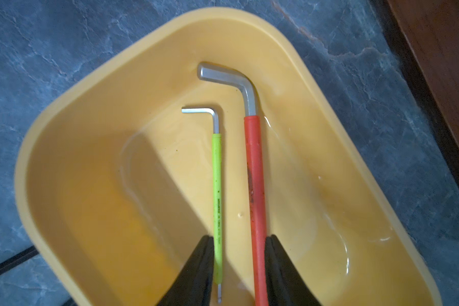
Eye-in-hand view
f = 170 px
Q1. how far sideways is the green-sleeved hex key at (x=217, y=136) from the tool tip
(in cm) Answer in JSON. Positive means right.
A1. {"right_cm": -1.8}

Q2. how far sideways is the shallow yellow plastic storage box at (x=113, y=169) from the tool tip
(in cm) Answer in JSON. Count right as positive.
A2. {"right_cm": -9.9}

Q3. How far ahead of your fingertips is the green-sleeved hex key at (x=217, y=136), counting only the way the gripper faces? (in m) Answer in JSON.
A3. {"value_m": 0.074}

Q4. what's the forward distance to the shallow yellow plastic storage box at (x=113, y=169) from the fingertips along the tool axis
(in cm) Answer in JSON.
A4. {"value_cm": 5.2}

